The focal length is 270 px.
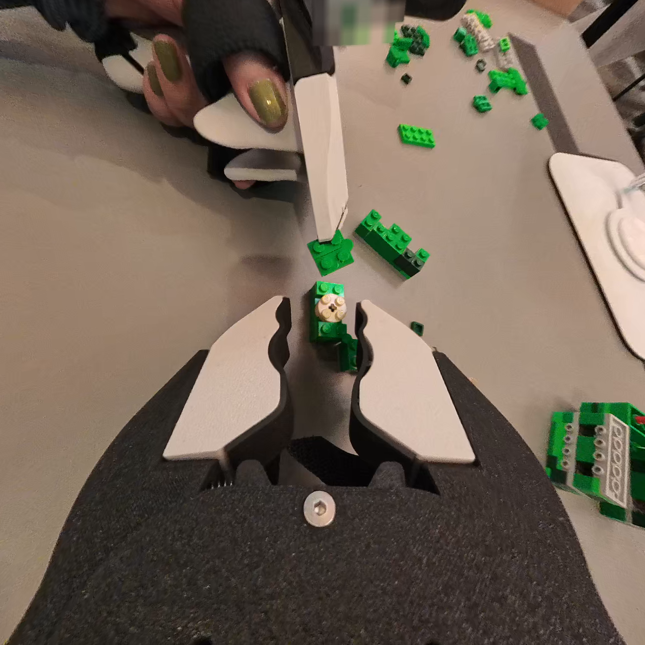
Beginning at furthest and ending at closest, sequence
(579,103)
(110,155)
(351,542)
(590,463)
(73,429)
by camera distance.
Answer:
1. (579,103)
2. (590,463)
3. (110,155)
4. (73,429)
5. (351,542)

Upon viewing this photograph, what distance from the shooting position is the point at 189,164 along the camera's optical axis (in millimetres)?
157

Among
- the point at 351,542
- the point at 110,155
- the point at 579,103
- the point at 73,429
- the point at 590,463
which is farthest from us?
the point at 579,103

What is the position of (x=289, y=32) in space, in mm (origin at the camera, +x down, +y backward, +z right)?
(-102, -95, -11)

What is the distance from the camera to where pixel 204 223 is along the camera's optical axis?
5.92 inches

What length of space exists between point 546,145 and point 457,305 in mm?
256

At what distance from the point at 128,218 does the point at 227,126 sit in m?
0.070

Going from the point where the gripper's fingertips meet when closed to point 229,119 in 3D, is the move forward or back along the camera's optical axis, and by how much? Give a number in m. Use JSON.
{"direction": "back", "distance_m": 0.030}

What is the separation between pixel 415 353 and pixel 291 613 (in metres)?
0.071

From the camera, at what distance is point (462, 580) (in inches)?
1.63

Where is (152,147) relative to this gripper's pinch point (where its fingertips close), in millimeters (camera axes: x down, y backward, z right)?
(-88, -9, -96)

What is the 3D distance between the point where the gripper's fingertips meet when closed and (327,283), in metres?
0.014

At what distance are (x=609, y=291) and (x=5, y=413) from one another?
0.422m

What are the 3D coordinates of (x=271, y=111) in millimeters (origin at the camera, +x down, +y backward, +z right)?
(-82, -105, -20)

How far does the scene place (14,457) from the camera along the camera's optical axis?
0.102 meters

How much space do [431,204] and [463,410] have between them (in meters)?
0.189

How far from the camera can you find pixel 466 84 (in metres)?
0.276

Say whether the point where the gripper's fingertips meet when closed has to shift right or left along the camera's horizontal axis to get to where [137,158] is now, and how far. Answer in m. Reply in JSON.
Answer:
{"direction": "left", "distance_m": 0.101}

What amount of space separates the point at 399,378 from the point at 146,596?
2.71 inches

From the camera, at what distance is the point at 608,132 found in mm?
359

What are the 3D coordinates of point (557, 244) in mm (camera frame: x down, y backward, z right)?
(-74, -255, 221)

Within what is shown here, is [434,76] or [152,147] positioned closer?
[152,147]

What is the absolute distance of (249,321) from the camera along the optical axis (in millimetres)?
107

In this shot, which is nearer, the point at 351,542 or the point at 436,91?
the point at 351,542

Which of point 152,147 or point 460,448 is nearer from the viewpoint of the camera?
point 460,448

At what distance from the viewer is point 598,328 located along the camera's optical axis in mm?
240

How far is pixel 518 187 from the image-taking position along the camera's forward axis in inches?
10.15
